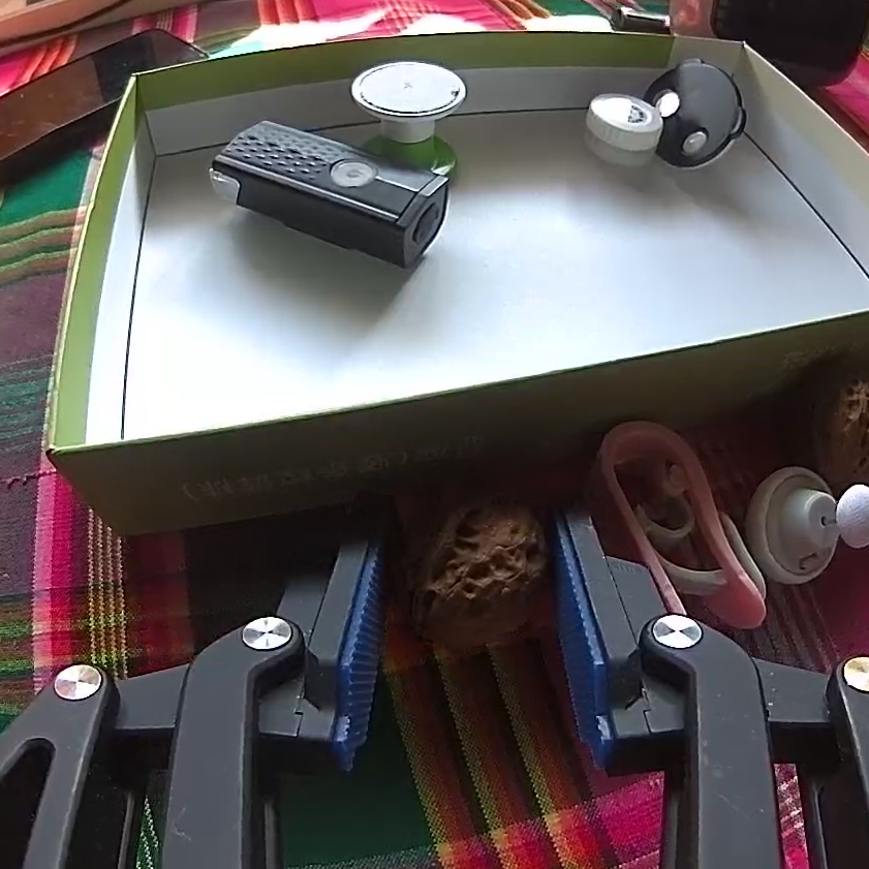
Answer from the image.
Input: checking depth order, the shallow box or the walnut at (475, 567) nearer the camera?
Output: The walnut
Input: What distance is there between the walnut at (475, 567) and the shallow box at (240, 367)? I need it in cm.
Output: 8.1 centimeters
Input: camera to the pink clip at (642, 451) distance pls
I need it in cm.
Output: 12.7 centimeters
